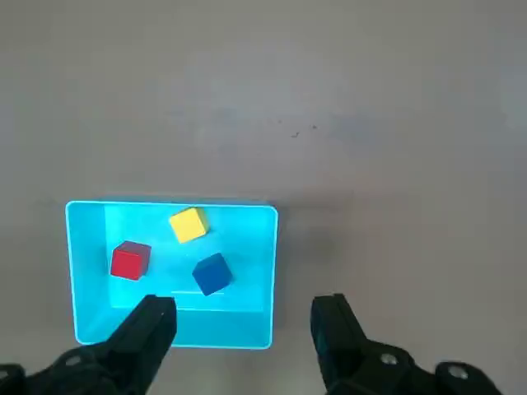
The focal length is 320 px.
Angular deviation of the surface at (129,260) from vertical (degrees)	88°
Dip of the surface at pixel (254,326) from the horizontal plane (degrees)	84°
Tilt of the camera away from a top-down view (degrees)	9°
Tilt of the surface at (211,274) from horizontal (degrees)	11°
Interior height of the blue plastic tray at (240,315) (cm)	9.5cm
